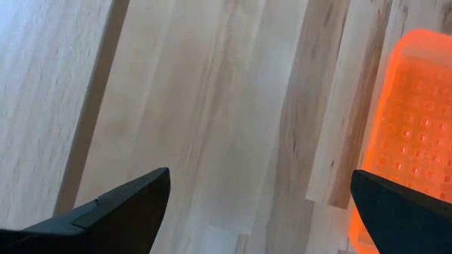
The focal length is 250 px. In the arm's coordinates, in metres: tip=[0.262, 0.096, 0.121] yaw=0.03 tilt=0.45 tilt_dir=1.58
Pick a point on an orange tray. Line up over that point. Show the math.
Orange tray: at (425, 152)
Going straight down, the gripper lands at: (253, 171)
Error right in the image ≈ 0.174 m
Error up in the image ≈ 0.018 m
Image right, in the arm's axes = (cos(yaw), sin(yaw)) = (cos(0.03), sin(0.03)) = (1.000, 0.030)
Image up, in the arm's axes = (-sin(yaw), cos(yaw)) = (-0.030, 1.000)
Move = error right × image right + error up × image up = 0.174 × (1.000, 0.030) + 0.018 × (-0.030, 1.000) = (0.173, 0.023) m
Target = tip + move = (0.262, 0.096) + (0.173, 0.023) = (0.435, 0.119) m
Length of the move = √(0.173² + 0.023²) = 0.175 m
Lined up already (within 0.02 m)? 0.175 ≥ 0.02, so no
